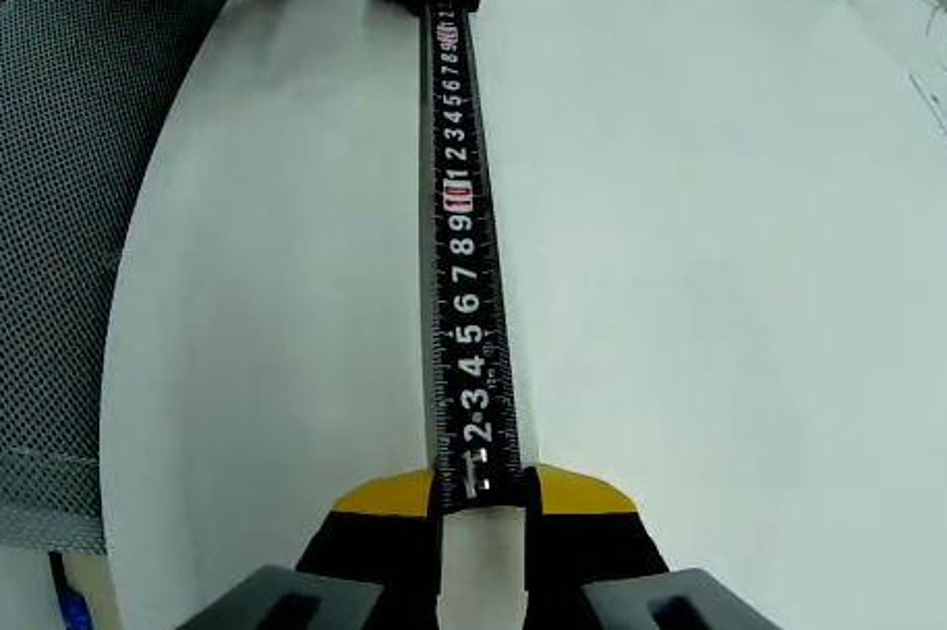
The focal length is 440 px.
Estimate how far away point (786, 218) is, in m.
0.16
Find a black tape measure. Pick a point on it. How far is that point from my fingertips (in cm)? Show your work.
Where the fingertips would meet: at (496, 453), depth ≈ 12.5 cm
Black tape measure: at (477, 456), depth ≈ 10.7 cm
Ahead = object depth - fingertip depth = 10.7 - 12.5 = -1.8 cm
Right of the fingertips ≈ -0.6 cm
Down from the fingertips ≈ -0.8 cm
Total distance = sqrt(ahead^2 + right^2 + down^2) = sqrt((-1.8)^2 + (-0.6)^2 + (-0.8)^2) = 2.1 cm
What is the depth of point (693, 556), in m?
0.11
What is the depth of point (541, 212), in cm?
16.4
